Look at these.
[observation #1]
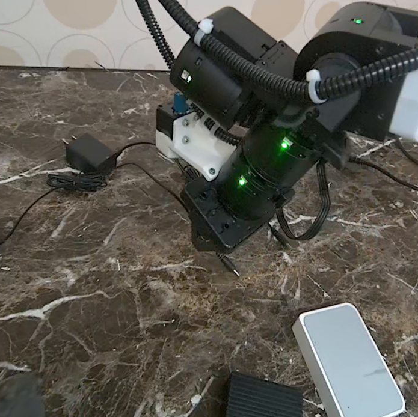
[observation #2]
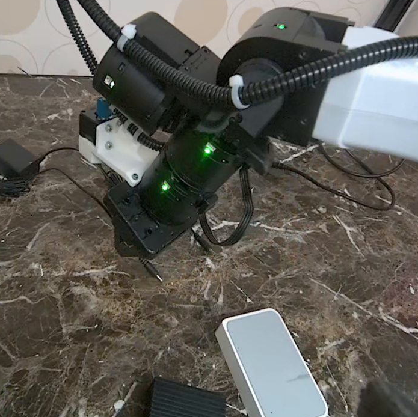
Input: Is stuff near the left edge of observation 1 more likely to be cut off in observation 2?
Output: yes
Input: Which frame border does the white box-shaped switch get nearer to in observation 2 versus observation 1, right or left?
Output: left
